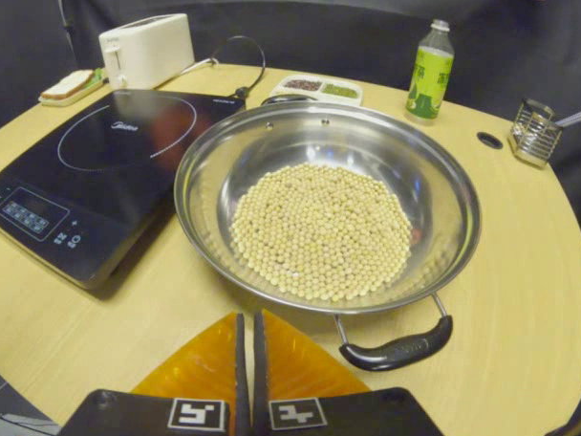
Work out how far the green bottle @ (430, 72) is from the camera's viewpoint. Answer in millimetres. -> Looks like 414 mm.
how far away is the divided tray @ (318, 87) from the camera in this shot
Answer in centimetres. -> The camera is 54.7 cm from the divided tray @ (318, 87).
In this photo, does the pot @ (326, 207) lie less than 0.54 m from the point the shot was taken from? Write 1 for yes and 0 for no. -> 1
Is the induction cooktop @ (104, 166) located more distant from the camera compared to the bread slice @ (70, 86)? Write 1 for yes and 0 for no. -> 0
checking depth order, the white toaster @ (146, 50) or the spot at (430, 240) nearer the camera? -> the spot at (430, 240)
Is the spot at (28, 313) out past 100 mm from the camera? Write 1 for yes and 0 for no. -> 1
